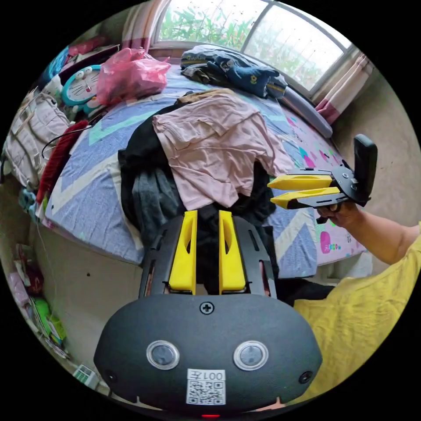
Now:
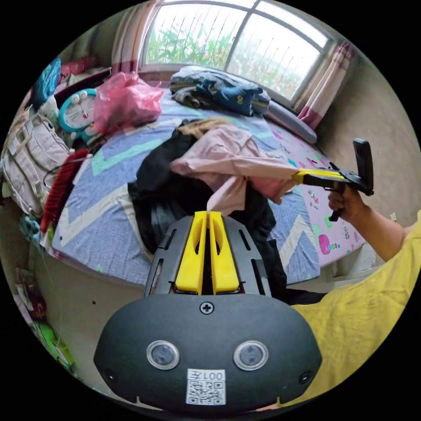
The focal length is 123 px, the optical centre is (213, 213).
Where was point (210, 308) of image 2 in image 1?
on the gripper
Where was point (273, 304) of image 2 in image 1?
on the gripper
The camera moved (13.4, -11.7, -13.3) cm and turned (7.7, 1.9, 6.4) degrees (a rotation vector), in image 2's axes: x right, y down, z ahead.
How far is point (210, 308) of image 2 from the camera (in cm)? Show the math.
In image 1: it moves with the camera, so can't triangulate
Depth by eye ≈ 4.9 cm
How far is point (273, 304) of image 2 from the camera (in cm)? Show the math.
In image 1: it moves with the camera, so can't triangulate
Depth by eye ≈ 4.6 cm
